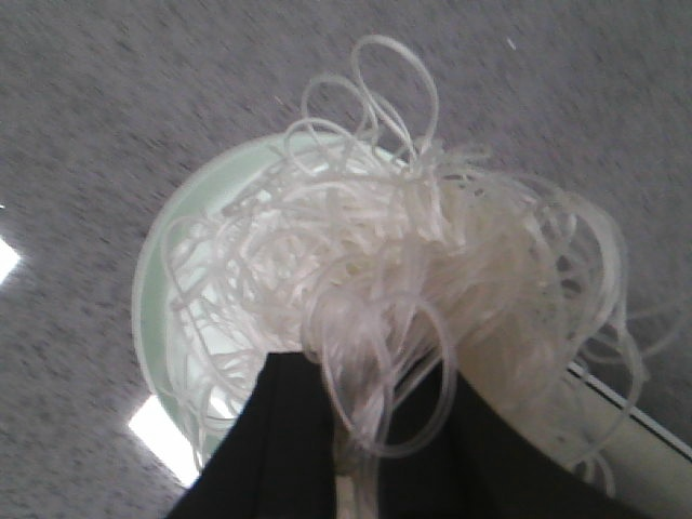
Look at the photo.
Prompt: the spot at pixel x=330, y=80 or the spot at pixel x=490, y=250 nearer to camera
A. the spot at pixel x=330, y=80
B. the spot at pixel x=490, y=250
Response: B.

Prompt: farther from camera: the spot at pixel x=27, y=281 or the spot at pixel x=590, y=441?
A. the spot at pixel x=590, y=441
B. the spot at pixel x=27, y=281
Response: B.

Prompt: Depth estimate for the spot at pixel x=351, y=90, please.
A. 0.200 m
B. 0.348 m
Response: B.

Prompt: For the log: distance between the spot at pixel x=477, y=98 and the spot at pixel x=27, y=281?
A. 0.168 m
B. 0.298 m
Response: B.

